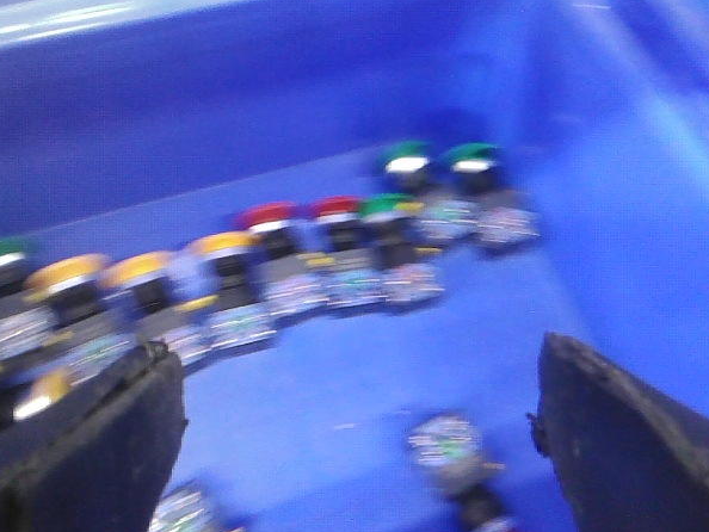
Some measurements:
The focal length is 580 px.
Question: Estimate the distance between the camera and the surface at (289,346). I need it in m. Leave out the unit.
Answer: 0.384

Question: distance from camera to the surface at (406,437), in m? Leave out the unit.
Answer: 0.362

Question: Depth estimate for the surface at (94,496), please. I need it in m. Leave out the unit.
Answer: 0.080

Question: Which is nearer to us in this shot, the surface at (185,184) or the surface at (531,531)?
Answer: surface at (531,531)

